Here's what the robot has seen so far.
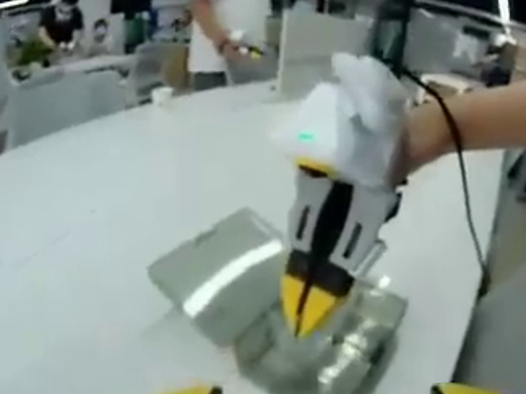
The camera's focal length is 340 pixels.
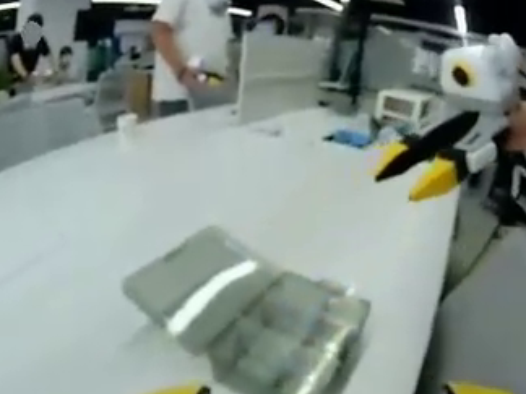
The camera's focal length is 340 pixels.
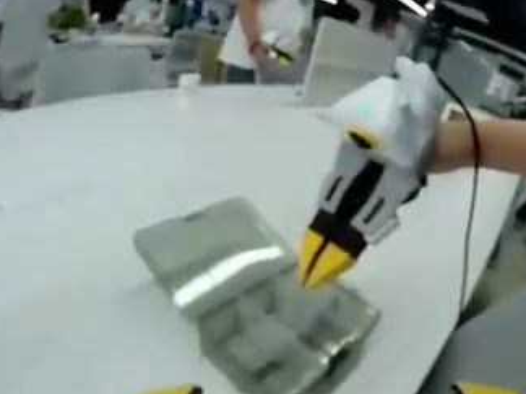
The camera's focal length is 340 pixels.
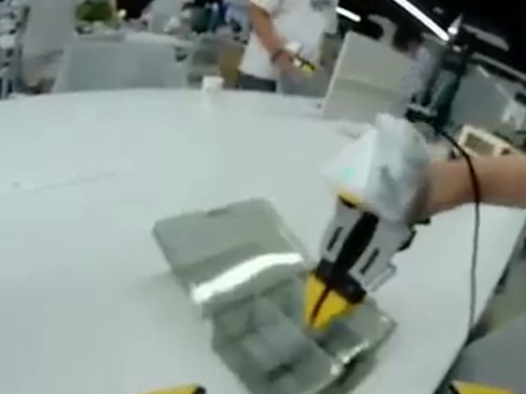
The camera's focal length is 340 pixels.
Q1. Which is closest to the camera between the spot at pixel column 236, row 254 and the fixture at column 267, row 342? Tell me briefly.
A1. The fixture at column 267, row 342, I think.

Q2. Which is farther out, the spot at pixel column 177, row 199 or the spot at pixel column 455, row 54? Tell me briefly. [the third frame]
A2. The spot at pixel column 455, row 54, by depth.

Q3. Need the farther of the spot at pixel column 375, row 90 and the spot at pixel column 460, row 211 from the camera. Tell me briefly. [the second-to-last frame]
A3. Farther: the spot at pixel column 460, row 211

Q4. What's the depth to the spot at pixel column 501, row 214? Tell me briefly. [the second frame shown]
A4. About 235.8cm.

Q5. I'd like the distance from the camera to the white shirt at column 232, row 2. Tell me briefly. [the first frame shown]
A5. Roughly 152.9cm from the viewpoint.

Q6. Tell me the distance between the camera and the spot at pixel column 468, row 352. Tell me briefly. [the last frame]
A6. Approximately 36.3cm.

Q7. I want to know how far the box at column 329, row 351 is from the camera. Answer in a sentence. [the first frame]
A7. Its depth is about 28.8cm.

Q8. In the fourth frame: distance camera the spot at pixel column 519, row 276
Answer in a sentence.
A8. Its depth is about 209.3cm.

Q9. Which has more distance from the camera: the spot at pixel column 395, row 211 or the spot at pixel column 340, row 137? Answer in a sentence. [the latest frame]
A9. That's the spot at pixel column 340, row 137.

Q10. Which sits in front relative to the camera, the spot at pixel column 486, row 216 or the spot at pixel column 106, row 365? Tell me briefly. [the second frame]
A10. Going with the spot at pixel column 106, row 365.

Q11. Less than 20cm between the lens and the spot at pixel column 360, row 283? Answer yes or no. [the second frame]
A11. No

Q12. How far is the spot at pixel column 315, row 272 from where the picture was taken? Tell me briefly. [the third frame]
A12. About 28.5cm from the camera.

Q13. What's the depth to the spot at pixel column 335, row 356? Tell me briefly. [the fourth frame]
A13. Approximately 28.0cm.

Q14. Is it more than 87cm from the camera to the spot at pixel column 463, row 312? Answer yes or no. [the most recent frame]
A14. No

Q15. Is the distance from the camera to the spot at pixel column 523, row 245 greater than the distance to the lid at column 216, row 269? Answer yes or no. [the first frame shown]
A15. Yes

